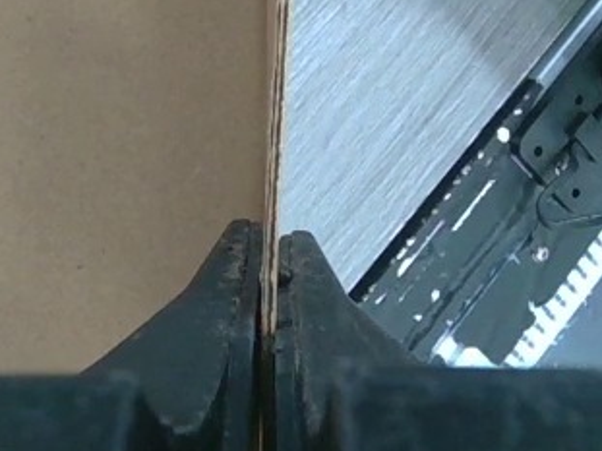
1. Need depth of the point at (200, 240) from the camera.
19.2 cm
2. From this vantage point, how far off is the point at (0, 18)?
18.0 cm
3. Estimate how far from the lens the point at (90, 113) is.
18.6 cm
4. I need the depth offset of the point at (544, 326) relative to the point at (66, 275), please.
34.5 cm
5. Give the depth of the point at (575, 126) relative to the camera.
49.8 cm
